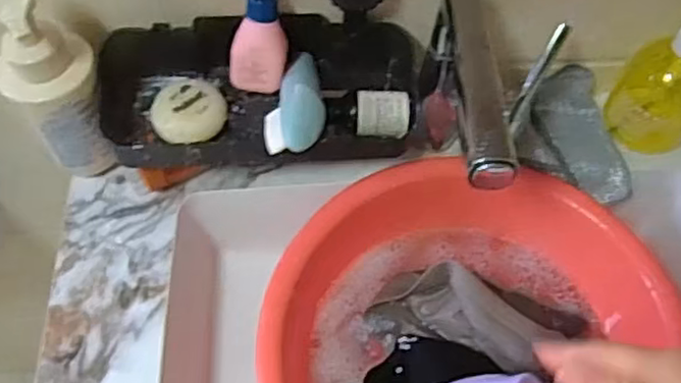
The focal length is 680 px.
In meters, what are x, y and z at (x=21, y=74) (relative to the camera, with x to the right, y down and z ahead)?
(-0.253, -0.093, 0.551)

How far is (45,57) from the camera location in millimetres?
543

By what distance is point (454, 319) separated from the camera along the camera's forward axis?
651 mm

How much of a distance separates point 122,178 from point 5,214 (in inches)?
30.13

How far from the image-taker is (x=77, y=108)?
0.575m

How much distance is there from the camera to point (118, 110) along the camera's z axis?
24.32 inches

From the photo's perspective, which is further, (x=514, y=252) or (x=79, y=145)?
(x=514, y=252)

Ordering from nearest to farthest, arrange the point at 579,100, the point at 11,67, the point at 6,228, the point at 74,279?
1. the point at 11,67
2. the point at 74,279
3. the point at 579,100
4. the point at 6,228

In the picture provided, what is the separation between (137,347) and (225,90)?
0.778 ft

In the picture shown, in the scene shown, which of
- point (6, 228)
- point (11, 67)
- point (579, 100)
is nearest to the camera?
point (11, 67)

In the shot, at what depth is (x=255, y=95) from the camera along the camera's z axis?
604mm

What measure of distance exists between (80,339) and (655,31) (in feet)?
1.983

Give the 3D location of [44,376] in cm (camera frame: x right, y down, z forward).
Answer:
(-24.0, 15.0, 56.4)

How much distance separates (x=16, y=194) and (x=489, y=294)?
1.010 meters

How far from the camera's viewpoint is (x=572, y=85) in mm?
691

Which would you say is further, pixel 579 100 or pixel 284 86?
pixel 579 100

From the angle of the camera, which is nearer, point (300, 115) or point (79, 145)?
point (300, 115)

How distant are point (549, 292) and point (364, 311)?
0.189 meters

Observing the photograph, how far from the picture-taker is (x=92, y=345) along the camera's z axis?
0.580m

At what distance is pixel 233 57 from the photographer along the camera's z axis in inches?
23.02

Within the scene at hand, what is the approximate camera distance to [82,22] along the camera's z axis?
2.107 feet

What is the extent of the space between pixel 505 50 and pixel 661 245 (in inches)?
10.45

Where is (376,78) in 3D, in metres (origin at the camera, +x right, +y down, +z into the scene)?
(0.035, -0.108, 0.652)
